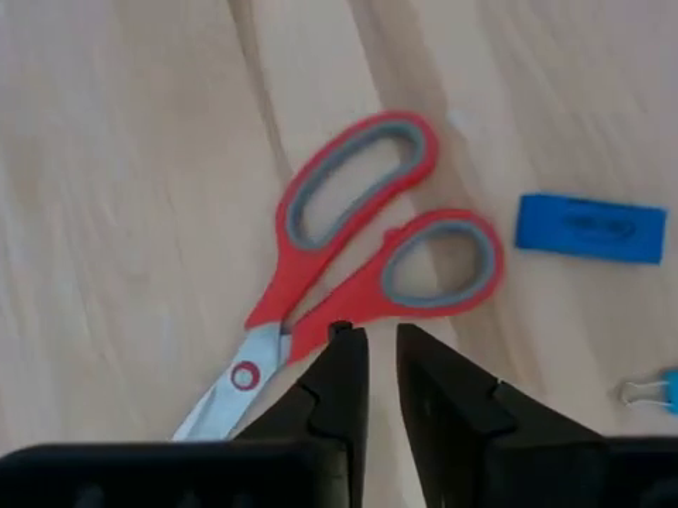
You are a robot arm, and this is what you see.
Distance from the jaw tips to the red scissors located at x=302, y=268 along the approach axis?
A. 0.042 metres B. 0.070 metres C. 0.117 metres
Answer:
B.
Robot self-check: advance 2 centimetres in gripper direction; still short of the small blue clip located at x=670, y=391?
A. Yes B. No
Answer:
A.
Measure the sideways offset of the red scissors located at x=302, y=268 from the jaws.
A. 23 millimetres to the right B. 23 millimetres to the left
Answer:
B.
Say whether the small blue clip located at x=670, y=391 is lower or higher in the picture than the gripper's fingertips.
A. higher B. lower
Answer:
B.
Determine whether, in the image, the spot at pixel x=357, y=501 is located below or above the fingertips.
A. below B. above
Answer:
A.
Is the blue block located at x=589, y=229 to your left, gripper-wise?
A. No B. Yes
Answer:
A.
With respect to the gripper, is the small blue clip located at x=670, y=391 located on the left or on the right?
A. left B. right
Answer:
B.
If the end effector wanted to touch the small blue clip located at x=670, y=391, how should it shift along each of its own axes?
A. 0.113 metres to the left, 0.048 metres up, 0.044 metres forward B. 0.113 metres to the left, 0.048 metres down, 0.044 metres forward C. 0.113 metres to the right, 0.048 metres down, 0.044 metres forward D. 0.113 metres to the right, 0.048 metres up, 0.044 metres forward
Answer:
C.
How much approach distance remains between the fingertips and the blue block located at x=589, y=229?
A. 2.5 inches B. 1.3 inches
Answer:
A.
